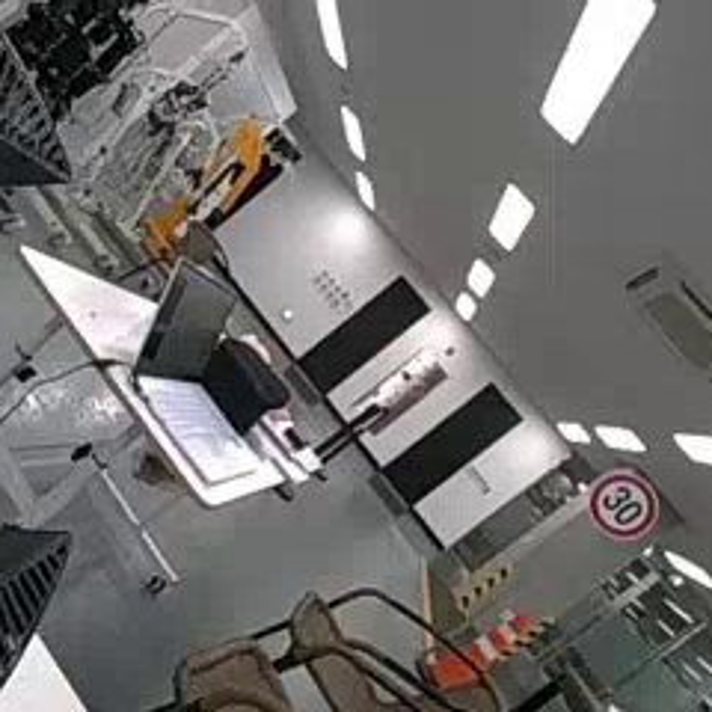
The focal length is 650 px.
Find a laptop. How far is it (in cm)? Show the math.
Location: (194, 304)
Endpoints: (175, 266), (205, 478)
Span in the image = sqrt((205 - 175)**2 + (478 - 266)**2) = 214 px
Physical span ~ 39.2 cm
Depth = focal length * physical span / span in the image = 650 * 39.2 / 214 = 119.1 cm
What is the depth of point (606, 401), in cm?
643.6
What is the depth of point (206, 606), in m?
2.511
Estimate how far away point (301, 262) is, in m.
8.359
